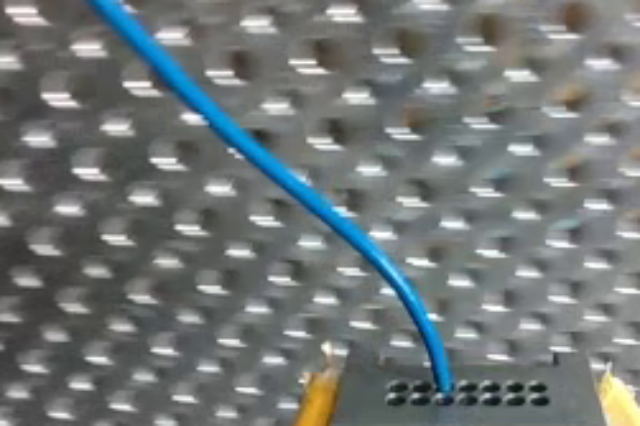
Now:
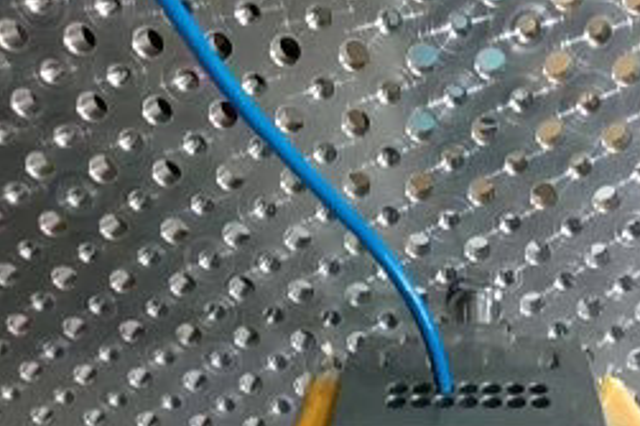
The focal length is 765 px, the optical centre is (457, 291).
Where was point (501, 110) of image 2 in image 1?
out of view
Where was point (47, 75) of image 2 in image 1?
out of view
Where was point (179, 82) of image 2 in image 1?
out of view
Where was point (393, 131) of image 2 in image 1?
out of view
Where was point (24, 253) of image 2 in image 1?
out of view
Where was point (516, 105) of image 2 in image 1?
out of view
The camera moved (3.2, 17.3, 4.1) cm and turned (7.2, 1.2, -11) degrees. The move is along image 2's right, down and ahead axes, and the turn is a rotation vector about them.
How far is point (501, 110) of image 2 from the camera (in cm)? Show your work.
Match in image 1: out of view, so can't triangulate
Estimated depth ≈ 23.3 cm
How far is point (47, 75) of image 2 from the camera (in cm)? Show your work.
Match in image 1: out of view, so can't triangulate
Estimated depth ≈ 23.2 cm
